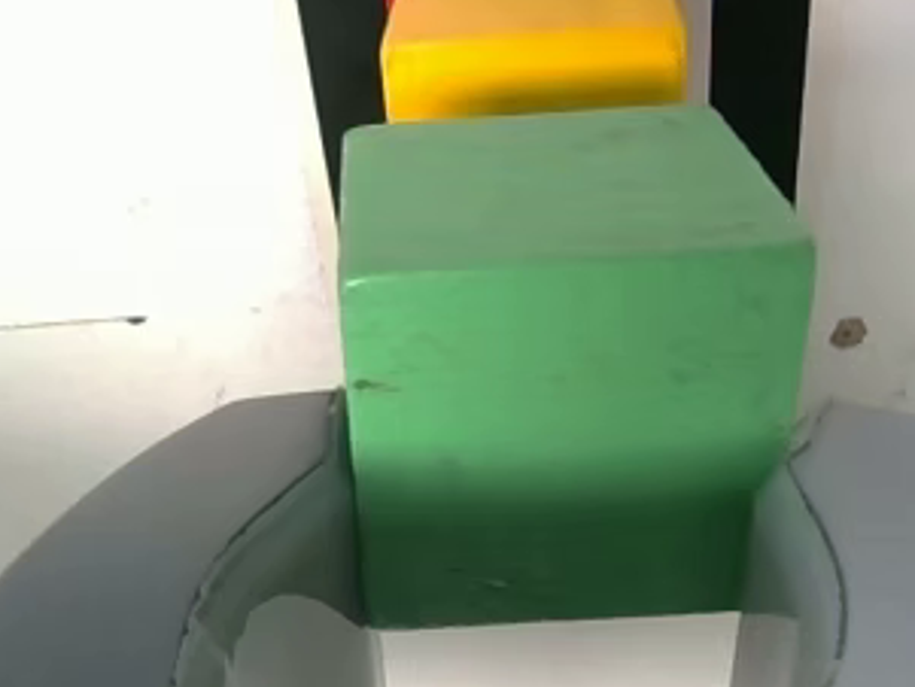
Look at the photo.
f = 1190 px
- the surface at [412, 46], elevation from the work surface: 8.1 centimeters
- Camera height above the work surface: 24.1 centimeters
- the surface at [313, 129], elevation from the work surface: 0.0 centimeters
